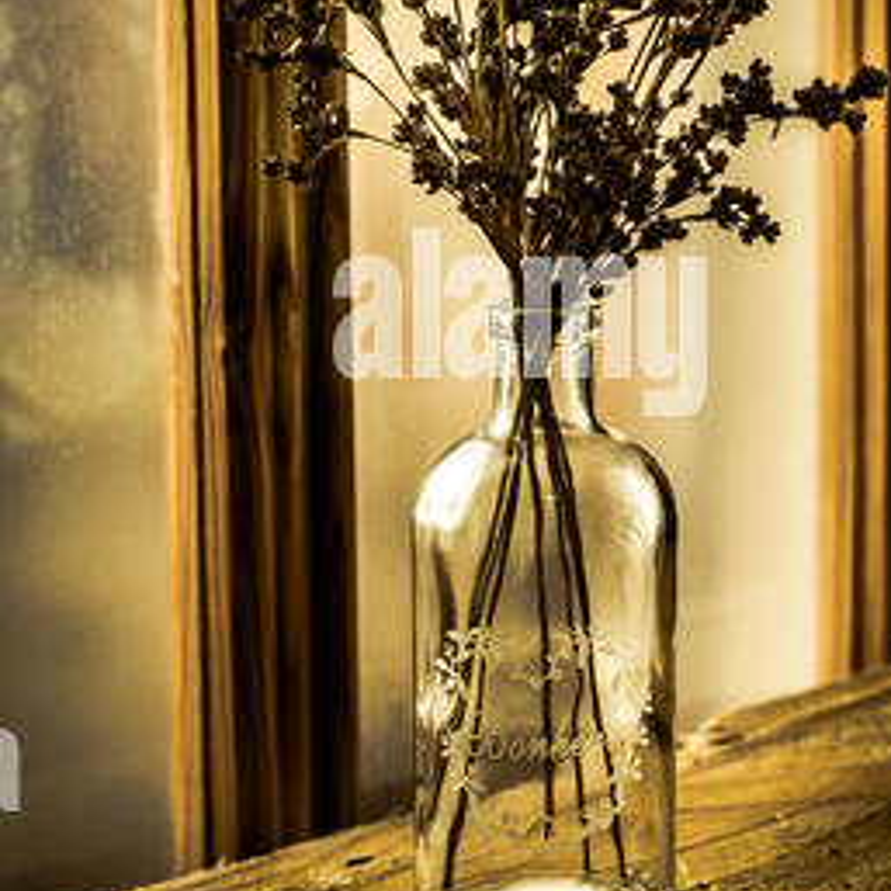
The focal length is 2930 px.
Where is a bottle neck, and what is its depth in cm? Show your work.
Location: (546, 365)
Edges: (535, 310), (563, 424)
Span in pixels = √((563 − 535)² + (424 − 310)²) = 117 px
Real span ≈ 2.9 cm
Distance from the camera = focal length × real span ÷ span in pixels = 2930 × 2.9 ÷ 117 = 72.6 cm
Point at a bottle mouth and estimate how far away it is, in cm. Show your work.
Location: (546, 324)
Edges: (490, 327), (601, 320)
Span in pixels = √((601 − 490)² + (327 − 320)²) = 111 px
Real span ≈ 2.8 cm
Distance from the camera = focal length × real span ÷ span in pixels = 2930 × 2.8 ÷ 111 = 73.9 cm
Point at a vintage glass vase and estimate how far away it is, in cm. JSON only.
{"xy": [546, 660], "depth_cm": 74.0}
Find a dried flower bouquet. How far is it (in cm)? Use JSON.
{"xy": [559, 32], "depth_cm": 71.0}
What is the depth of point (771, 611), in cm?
96.9
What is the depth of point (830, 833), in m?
0.807
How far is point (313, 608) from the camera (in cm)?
84.3
